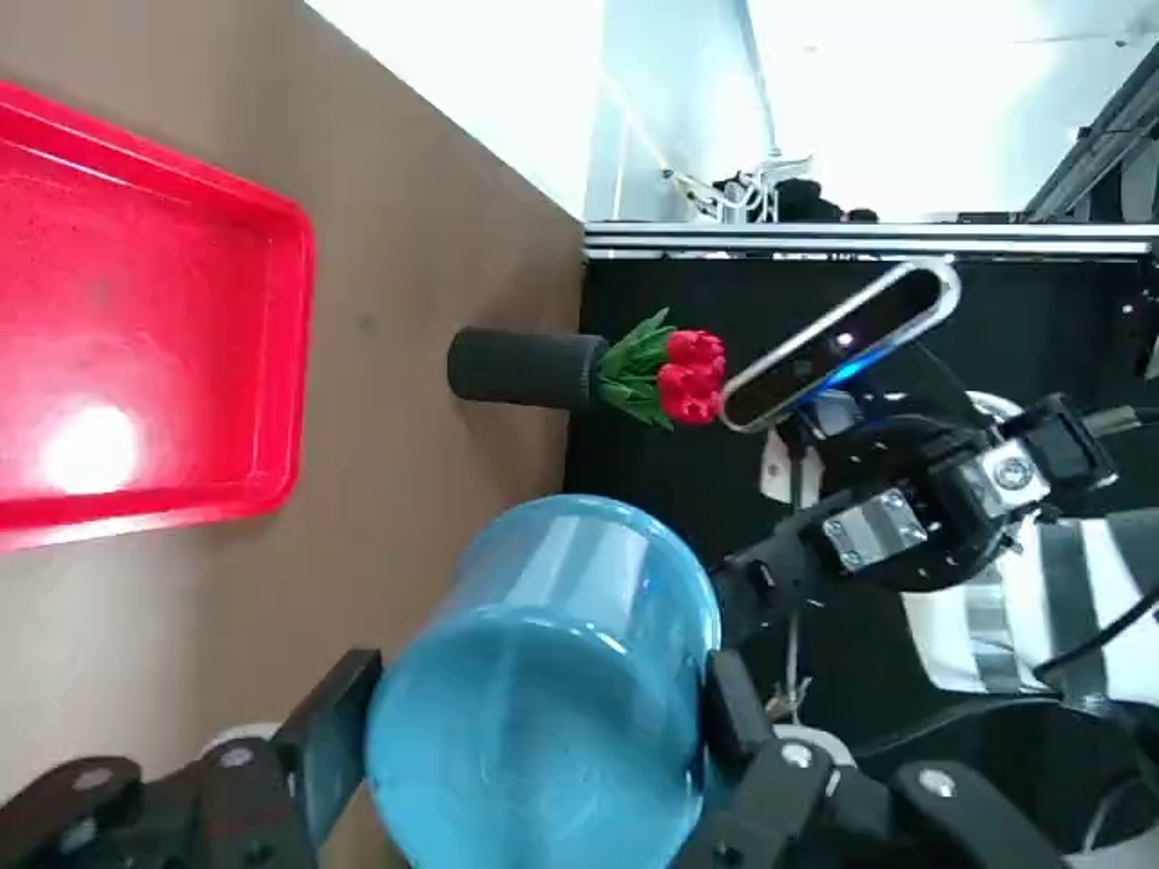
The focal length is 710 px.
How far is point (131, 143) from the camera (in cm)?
46.3
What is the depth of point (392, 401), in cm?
80.5
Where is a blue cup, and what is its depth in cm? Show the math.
Position in the image: (533, 728)
Edges: (383, 681), (698, 681)
Span in pixels = 698 - 383 = 315 px
Real span: about 5.9 cm
Depth = focal length * real span / span in pixels = 710 * 5.9 / 315 = 13.3 cm
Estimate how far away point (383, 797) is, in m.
0.131
